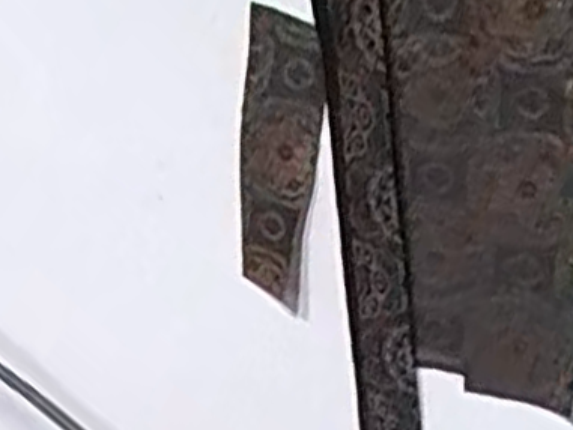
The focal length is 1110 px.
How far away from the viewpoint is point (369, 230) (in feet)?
2.053

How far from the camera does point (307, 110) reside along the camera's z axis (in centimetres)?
61.9

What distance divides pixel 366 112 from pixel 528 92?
0.300 ft

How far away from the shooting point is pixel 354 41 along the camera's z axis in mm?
595

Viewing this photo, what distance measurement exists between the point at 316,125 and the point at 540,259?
0.472ft

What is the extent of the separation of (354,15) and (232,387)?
0.898 ft

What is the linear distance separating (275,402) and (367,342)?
3.74 inches

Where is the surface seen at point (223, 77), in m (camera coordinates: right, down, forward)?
(-0.037, -0.081, 0.654)

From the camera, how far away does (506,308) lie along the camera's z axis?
24.19 inches

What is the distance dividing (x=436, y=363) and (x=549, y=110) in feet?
0.557

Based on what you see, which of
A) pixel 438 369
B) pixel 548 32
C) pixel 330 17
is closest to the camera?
pixel 548 32

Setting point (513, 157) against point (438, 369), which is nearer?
point (513, 157)

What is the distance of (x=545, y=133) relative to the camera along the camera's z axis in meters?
0.566

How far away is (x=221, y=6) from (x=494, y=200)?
0.189 metres

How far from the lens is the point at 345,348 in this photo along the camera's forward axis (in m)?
0.660

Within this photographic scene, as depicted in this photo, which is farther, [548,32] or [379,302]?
[379,302]

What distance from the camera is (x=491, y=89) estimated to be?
1.886 feet

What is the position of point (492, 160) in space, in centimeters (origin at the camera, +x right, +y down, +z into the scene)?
(10.9, -2.9, 58.4)

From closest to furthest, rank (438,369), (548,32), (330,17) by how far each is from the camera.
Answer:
1. (548,32)
2. (330,17)
3. (438,369)

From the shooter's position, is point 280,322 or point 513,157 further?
point 280,322

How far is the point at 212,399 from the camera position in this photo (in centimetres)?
75.0

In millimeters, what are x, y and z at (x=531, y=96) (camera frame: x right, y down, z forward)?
(125, -60, 562)

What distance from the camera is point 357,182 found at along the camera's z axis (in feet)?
2.027
